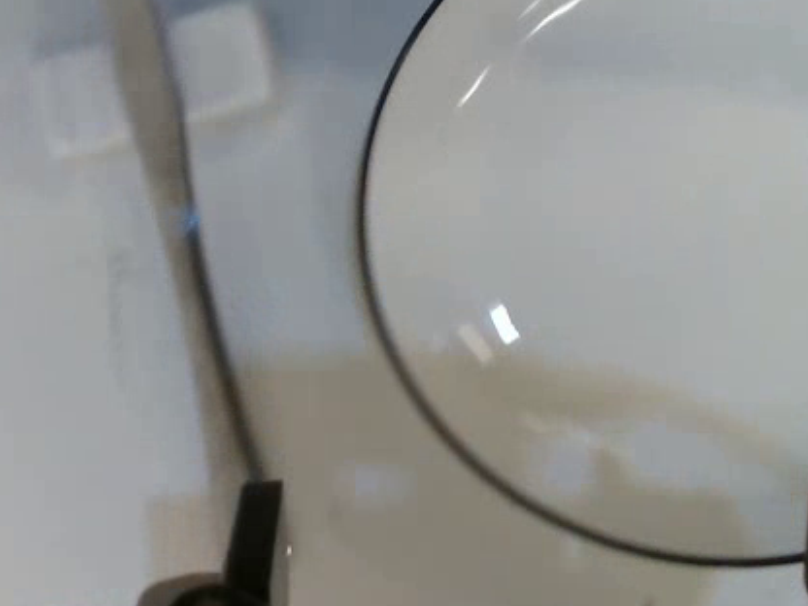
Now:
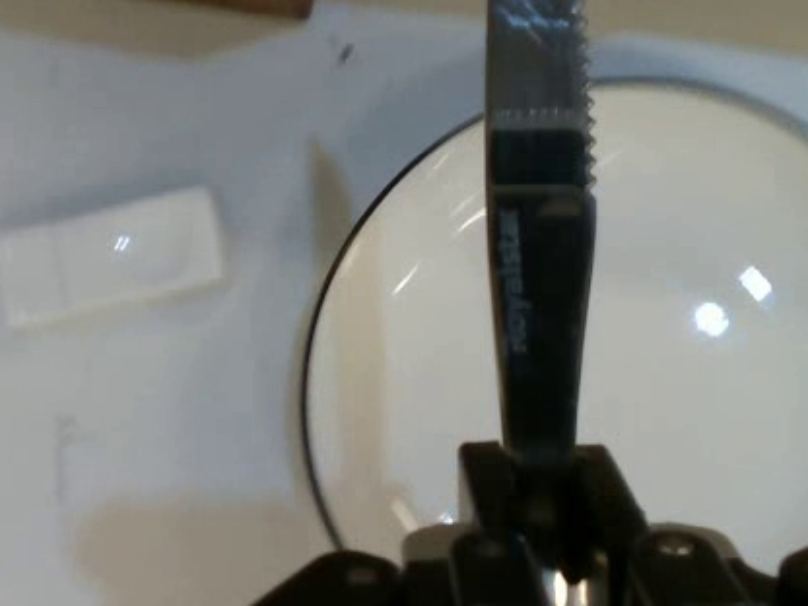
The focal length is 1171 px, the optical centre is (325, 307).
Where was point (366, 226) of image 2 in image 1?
[422, 31]
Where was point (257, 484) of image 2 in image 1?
[316, 320]
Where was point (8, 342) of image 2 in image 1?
[54, 177]
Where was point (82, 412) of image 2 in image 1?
[133, 248]
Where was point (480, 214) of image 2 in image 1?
[555, 14]
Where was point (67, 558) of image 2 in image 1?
[124, 398]
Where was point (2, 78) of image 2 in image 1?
out of view
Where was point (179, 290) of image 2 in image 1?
[226, 114]
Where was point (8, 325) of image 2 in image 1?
[53, 158]
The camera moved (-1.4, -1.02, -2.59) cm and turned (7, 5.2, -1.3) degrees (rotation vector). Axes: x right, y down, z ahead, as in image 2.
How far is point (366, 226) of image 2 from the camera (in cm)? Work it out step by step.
In image 1: (422, 31)
Lens distortion: small
Without the rotation = (422, 31) rotated by (-7, -5.2, 1.3) degrees = (319, 180)
Parallax in x = 319 - 366 = -47 px
Pixels from centre = 319 - 325 = -6 px
Depth = (focal length * move right - pixels from centre * move ahead) / parallax = (1171 * (-1.4) - (-6) * (-2.59)) / (-47) = (-1639.4 - 15.54) / (-47) = -1654.94 / (-47) = 35.2 cm
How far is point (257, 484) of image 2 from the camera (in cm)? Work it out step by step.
In image 1: (316, 320)
Lens distortion: small
Without the rotation = (316, 320) rotated by (-7, -5.2, 1.3) degrees = (207, 463)
Parallax in x = 207 - 257 = -50 px
Pixels from centre = 207 - 325 = -118 px
Depth = (focal length * move right - pixels from centre * move ahead) / parallax = (1171 * (-1.4) - (-118) * (-2.59)) / (-50) = (-1639.4 - 305.62) / (-50) = -1945.02 / (-50) = 38.9 cm
